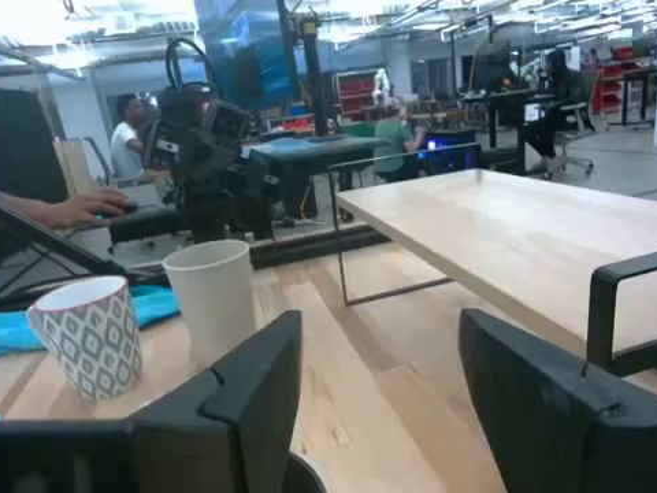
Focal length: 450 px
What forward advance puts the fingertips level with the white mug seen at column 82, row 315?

About 26.5 cm along the axis.

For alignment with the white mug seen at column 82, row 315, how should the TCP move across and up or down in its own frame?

It's 24.8 cm left and 14.6 cm down in the gripper's frame.

